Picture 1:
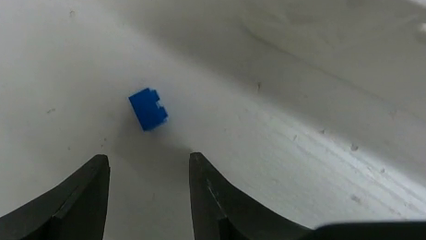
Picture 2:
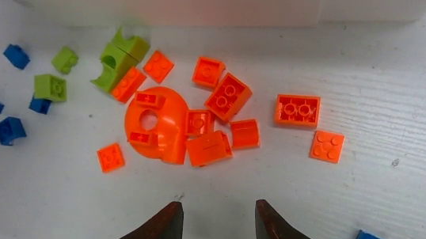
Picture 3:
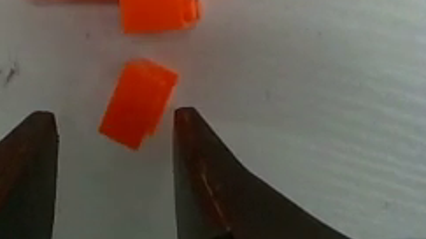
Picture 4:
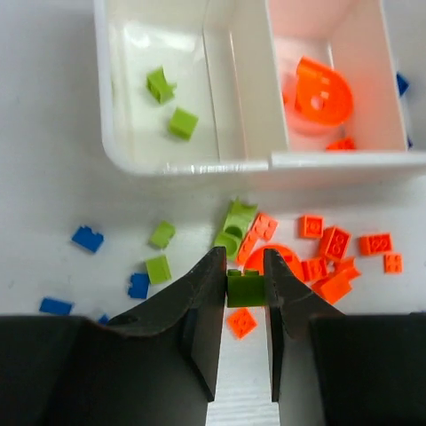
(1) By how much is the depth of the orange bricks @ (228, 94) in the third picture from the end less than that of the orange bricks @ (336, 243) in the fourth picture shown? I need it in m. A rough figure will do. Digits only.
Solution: 0.08
